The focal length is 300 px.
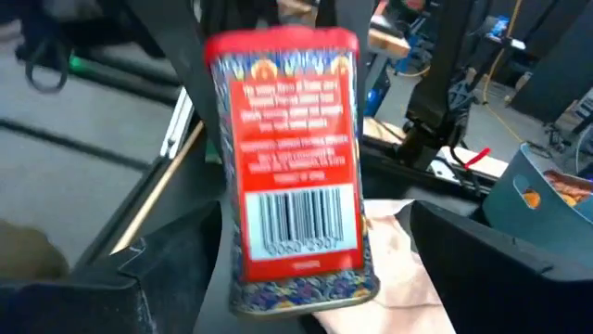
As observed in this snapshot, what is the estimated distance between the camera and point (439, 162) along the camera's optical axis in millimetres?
543

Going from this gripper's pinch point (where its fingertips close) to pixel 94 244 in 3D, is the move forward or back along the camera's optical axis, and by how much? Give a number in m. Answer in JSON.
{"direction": "forward", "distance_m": 0.166}

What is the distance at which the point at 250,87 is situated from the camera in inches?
3.29

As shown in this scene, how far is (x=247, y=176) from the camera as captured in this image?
84 millimetres

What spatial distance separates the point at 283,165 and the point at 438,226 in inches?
1.96

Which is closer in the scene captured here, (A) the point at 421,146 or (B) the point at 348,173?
(B) the point at 348,173

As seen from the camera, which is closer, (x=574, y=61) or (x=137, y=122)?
(x=137, y=122)

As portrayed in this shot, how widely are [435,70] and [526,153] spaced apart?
0.607 ft

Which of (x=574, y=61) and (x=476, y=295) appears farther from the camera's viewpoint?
(x=574, y=61)

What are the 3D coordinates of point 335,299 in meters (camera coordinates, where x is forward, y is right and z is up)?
(0.085, 0.012, -0.038)

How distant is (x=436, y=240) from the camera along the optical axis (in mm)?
90

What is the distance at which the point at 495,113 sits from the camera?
3.895 meters

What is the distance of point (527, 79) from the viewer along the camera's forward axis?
3.960m

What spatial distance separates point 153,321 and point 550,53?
5.073 meters

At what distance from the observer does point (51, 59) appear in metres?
0.450

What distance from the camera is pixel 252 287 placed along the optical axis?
0.083m

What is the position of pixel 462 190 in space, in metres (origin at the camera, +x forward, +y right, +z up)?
(0.526, 0.297, -0.043)

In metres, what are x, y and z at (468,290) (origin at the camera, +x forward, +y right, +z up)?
(0.078, 0.046, -0.033)

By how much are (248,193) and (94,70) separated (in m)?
0.533

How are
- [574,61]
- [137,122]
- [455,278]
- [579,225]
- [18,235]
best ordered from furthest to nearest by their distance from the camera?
[574,61] → [18,235] → [137,122] → [579,225] → [455,278]

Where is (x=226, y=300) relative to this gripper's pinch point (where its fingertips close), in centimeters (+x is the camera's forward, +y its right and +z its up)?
(16.3, -7.2, -10.3)

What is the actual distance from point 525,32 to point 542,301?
203.86 inches

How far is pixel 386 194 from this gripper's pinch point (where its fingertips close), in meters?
0.381

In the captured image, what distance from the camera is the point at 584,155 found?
3154 mm

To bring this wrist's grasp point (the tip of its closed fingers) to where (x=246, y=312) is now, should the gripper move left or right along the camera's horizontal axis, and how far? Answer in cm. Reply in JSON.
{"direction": "left", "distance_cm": 2.3}

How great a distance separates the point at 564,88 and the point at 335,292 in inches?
200.26

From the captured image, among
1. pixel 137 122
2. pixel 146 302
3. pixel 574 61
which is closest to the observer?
pixel 146 302
